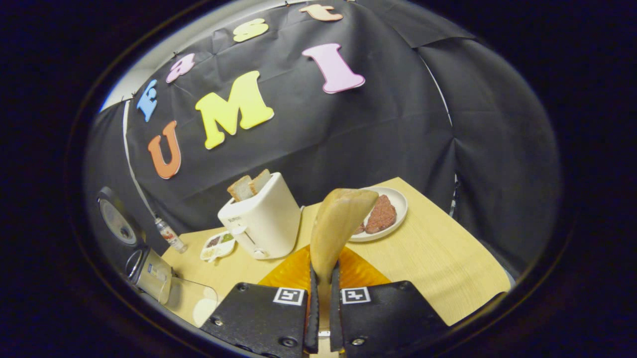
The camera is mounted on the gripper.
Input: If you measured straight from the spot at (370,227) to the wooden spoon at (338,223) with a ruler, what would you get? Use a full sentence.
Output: The distance separating the spot at (370,227) and the wooden spoon at (338,223) is roughly 265 millimetres.
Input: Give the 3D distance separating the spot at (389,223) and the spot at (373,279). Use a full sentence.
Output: The spot at (389,223) and the spot at (373,279) are 252 millimetres apart.
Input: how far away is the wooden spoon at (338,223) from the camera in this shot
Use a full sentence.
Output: The z-distance from the camera to the wooden spoon at (338,223) is 86 millimetres.
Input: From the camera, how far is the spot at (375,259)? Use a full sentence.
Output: The camera sees the spot at (375,259) at a depth of 245 millimetres.
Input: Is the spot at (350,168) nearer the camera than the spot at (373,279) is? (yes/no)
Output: no
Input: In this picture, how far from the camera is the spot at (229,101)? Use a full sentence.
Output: From where the picture was taken, the spot at (229,101) is about 520 millimetres away.
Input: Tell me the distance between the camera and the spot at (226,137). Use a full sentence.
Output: Measured from the camera, the spot at (226,137) is 570 millimetres away.
